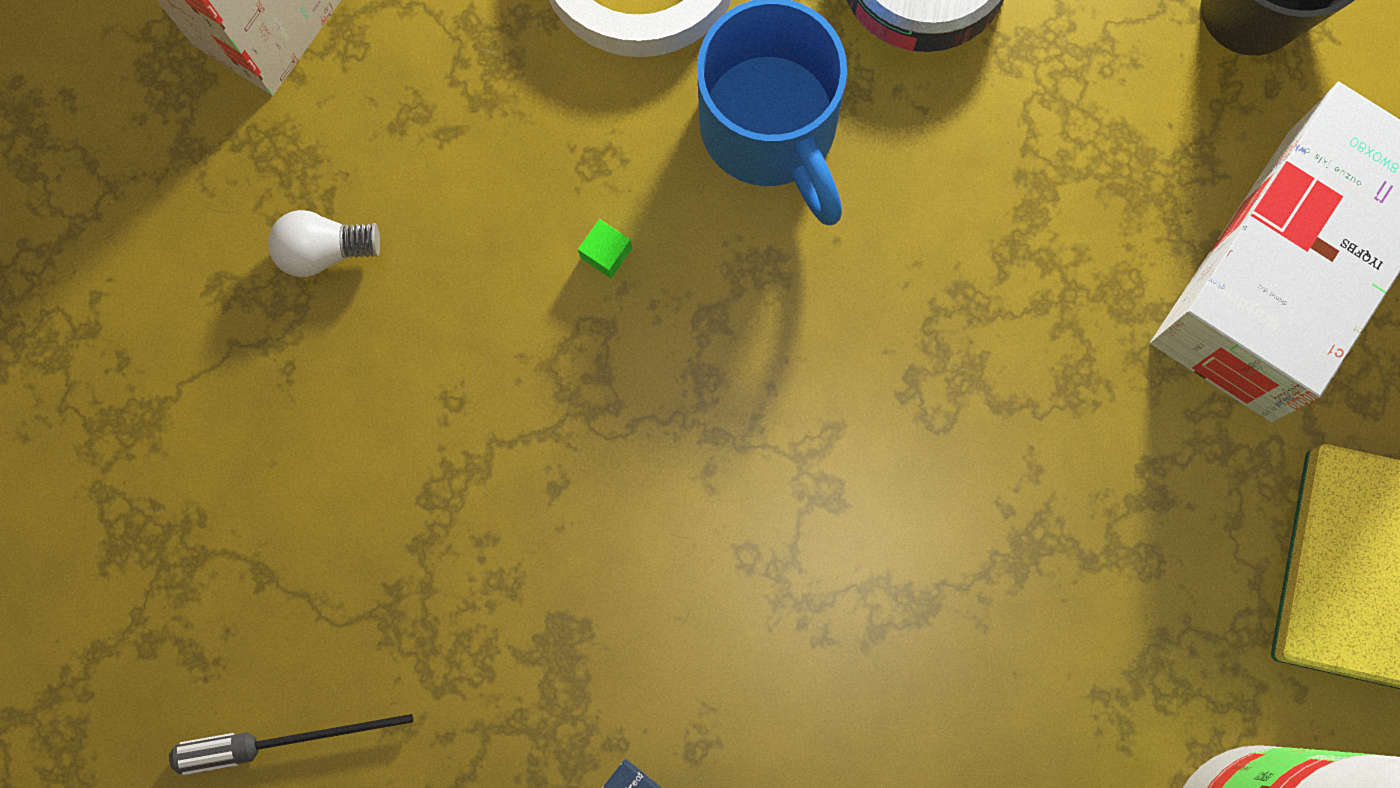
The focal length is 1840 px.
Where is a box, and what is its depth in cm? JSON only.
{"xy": [1297, 262], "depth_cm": 83.2}
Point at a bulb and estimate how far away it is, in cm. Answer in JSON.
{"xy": [318, 242], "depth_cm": 88.8}
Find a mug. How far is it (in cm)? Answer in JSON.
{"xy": [774, 93], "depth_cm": 92.3}
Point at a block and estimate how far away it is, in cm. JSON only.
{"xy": [605, 248], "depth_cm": 89.6}
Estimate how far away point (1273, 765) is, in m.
0.773
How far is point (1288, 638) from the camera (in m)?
0.857
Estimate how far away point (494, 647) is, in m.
0.883
